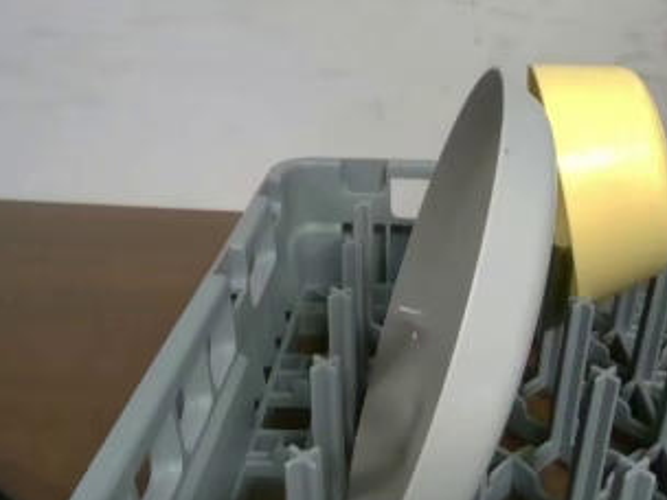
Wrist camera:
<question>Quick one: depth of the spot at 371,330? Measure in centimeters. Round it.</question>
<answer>44 centimeters.</answer>
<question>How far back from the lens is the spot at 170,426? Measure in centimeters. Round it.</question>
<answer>26 centimeters.</answer>
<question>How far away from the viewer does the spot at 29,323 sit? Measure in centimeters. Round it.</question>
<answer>50 centimeters.</answer>
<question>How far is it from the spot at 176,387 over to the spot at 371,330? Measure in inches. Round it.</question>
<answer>8 inches.</answer>
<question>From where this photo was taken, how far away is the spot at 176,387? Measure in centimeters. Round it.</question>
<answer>26 centimeters.</answer>
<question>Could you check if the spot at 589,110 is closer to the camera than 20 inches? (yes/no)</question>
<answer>Yes.</answer>
